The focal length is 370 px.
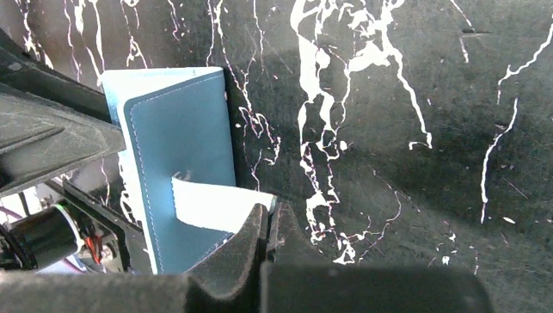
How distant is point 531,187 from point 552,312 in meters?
0.06

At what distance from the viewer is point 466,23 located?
13.5 centimetres

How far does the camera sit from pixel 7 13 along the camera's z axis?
0.38 meters

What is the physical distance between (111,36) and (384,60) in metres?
0.21

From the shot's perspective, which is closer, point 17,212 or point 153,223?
point 153,223

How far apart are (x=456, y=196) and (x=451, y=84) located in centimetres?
4.9

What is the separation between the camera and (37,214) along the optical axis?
1.403 ft

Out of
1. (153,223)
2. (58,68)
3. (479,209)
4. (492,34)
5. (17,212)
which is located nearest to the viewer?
(492,34)

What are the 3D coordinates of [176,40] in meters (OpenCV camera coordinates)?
(-0.063, -0.073, 0.239)

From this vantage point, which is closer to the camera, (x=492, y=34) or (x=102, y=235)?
(x=492, y=34)

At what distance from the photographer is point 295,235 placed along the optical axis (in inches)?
4.12

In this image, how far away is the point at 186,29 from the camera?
23.0 centimetres

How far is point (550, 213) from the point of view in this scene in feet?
0.45

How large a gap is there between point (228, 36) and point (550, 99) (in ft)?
0.51

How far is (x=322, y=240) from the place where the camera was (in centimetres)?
21.7

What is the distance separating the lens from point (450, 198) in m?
0.16

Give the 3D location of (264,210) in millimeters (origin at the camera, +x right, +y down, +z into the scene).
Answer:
(-4, 19, 134)

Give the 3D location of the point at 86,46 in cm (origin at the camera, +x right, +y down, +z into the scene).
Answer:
(-15.4, -8.9, 30.9)

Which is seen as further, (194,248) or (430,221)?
(194,248)

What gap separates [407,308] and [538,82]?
132 mm

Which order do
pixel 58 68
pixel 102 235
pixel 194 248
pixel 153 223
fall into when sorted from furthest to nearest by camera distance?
pixel 102 235 → pixel 58 68 → pixel 194 248 → pixel 153 223

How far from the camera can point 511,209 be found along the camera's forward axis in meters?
0.15
